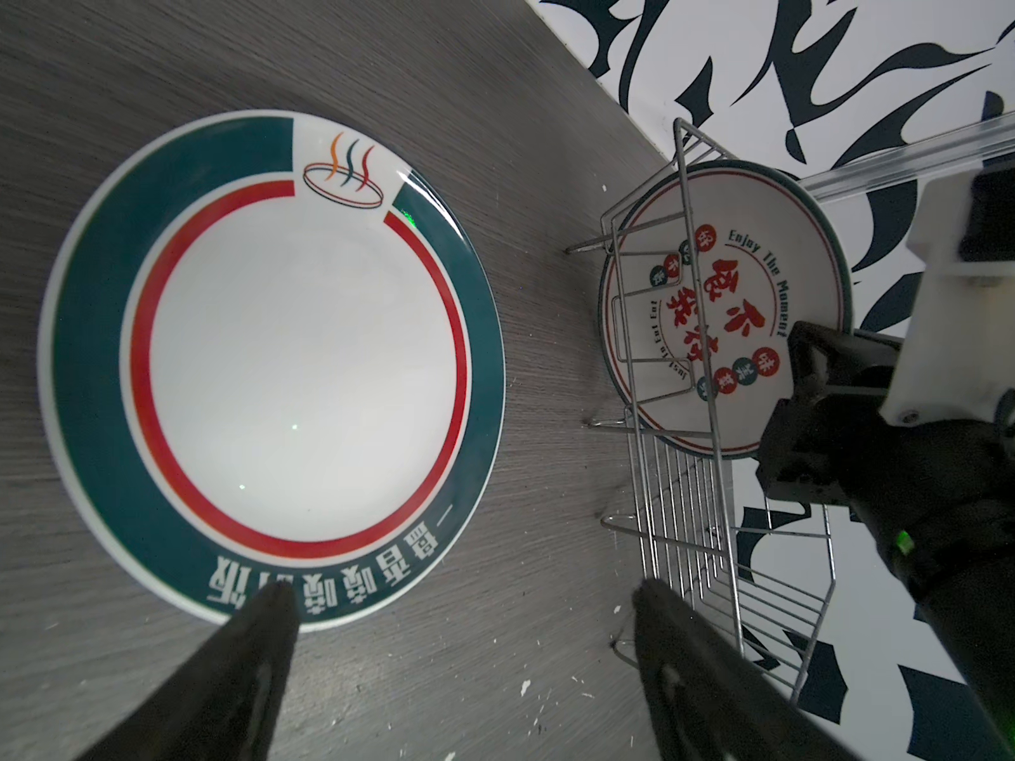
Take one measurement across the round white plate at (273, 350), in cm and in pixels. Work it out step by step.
True size ≈ 20.3 cm
Edges: (39, 350), (503, 386)
Size in pixels = √((503 - 39)² + (386 - 350)²) = 465 px
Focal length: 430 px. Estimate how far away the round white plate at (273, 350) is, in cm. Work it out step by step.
Depth = focal length · true size / size in pixels = 430 · 20.3 / 465 = 18.8 cm
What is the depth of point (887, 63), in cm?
47.1
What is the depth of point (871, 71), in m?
0.48
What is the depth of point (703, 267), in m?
0.32
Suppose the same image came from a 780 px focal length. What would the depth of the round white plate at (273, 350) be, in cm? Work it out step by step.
Depth = focal length · true size / size in pixels = 780 · 20.3 / 465 = 34.1 cm
